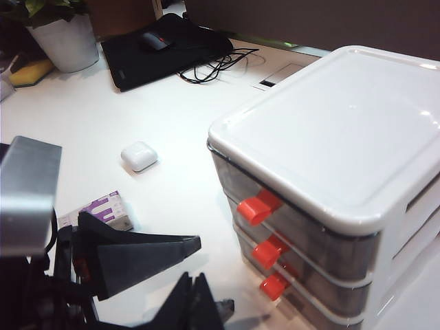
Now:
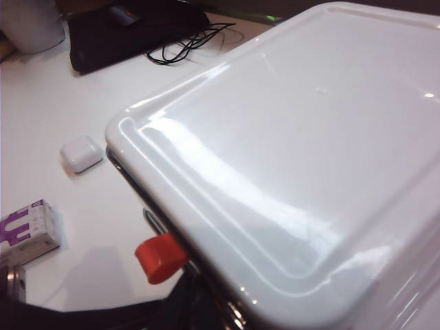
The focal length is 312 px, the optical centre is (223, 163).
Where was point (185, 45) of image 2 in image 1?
[214, 67]
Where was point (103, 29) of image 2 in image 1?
[137, 52]
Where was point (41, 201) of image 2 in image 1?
[116, 191]
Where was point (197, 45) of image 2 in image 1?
[224, 67]
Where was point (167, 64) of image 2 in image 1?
[199, 83]
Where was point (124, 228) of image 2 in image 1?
[186, 213]
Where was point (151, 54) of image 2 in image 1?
[184, 74]
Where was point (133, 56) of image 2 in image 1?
[166, 76]
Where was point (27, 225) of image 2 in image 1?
[110, 209]
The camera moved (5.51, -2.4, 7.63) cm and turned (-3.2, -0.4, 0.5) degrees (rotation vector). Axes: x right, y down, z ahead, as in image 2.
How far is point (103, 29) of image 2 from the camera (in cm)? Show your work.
Match in image 1: (137, 52)
Lens distortion: small
Without the rotation = (137, 52) rotated by (3.2, 0.4, -0.5) degrees = (136, 33)
Disparity in x = 136 - 103 = 33 px
Pixels from centre = 136 - 223 = -87 px
Depth = (focal length × move right - pixels from centre × move ahead) / disparity = (312 × 5.51 - (-87) × 7.63) / 33 = (1719.12 - (-663.81)) / 33 = 2382.93 / 33 = 72.2 cm
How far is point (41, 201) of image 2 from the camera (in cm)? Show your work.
Match in image 1: (116, 191)
Lens distortion: small
Without the rotation = (116, 191) rotated by (3.2, 0.4, -0.5) degrees = (119, 174)
Disparity in x = 119 - 41 = 78 px
Pixels from centre = 119 - 223 = -104 px
Depth = (focal length × move right - pixels from centre × move ahead) / disparity = (312 × 5.51 - (-104) × 7.63) / 78 = (1719.12 - (-793.52)) / 78 = 2512.64 / 78 = 32.2 cm
